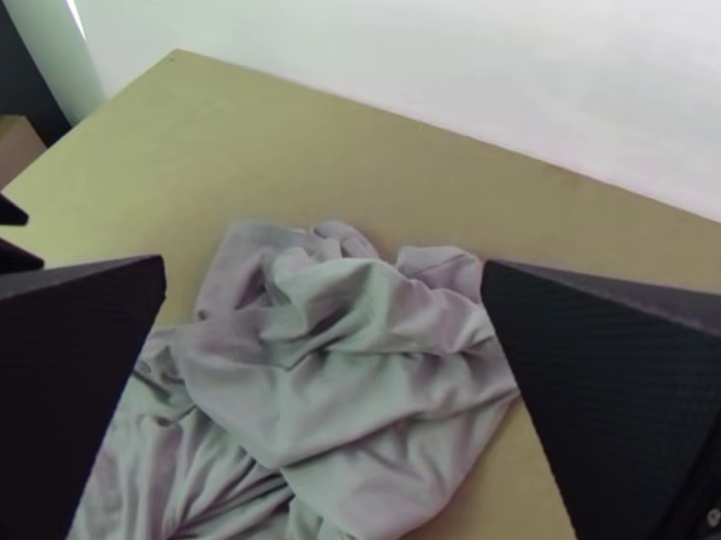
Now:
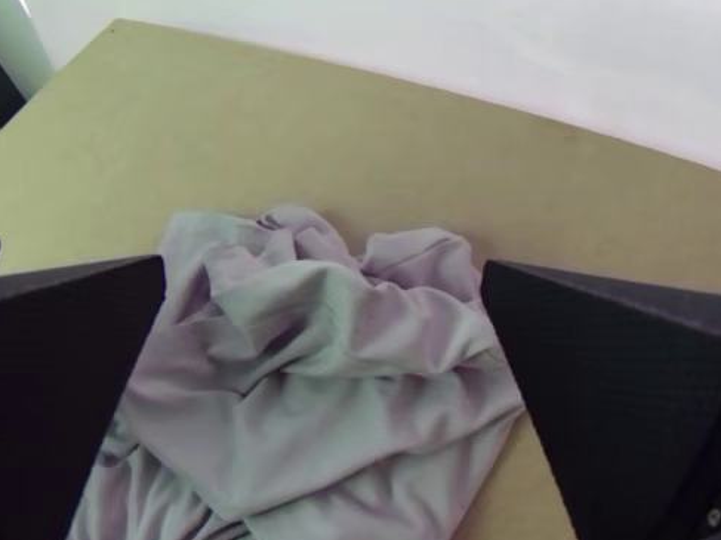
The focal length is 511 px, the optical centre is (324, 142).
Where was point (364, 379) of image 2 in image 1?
[392, 354]
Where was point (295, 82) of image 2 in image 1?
[339, 119]
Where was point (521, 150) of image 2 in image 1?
[529, 189]
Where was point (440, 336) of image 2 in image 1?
[454, 324]
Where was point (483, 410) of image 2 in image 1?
[484, 389]
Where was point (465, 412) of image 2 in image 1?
[470, 389]
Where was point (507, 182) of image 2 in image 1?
[515, 215]
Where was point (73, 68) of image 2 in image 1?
[132, 90]
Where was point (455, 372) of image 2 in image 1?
[463, 356]
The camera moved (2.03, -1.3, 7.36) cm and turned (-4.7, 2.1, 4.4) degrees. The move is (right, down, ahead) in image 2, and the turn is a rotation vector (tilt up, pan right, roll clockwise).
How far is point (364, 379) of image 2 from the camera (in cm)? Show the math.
In image 1: (392, 354)
Lens distortion: too large to triangulate
Estimated depth ≈ 23.7 cm
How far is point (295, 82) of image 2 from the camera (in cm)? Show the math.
In image 1: (339, 119)
Lens distortion: small
With the camera's turn undone = (339, 119) rotated by (4.7, -2.1, -4.4) degrees = (317, 76)
Disparity in x = 317 − 295 = 22 px
Pixels from centre = 317 − 324 = -7 px
Depth = (focal length × move right − pixels from centre × move ahead) ÷ disparity = (511 × 2.03 − (-7) × 7.36) ÷ 22 = (1037.33 − (-51.52)) ÷ 22 = 1088.85 ÷ 22 = 49.5 cm
